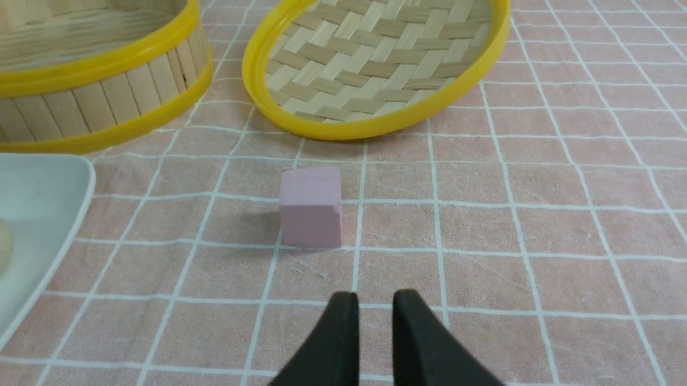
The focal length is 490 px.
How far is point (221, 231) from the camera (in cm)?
30.2
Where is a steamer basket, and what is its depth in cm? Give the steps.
Position in the image: (358, 65)
Endpoints: (242, 70), (488, 70)
Size in the image = 488 - 242 = 246 px
Real size ≈ 20.7 cm
Distance from the camera = focal length × real size / size in the image = 490 × 20.7 / 246 = 41.2 cm
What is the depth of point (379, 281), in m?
0.271
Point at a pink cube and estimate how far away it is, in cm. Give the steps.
Position in the image: (311, 185)
Endpoints: (309, 168), (311, 247)
Size in the image = √((311 - 309)² + (247 - 168)²) = 79 px
Real size ≈ 4.7 cm
Distance from the camera = focal length × real size / size in the image = 490 × 4.7 / 79 = 29.2 cm
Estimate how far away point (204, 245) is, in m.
0.294
